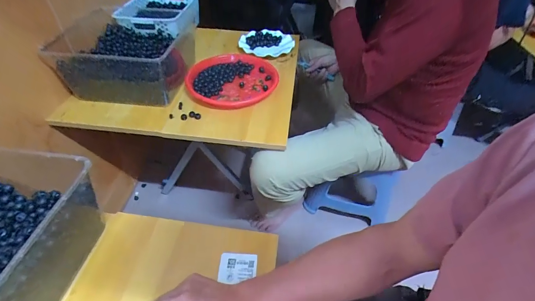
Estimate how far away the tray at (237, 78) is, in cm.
80.0
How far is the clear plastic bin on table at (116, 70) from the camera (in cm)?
78.1
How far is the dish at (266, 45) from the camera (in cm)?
94.7
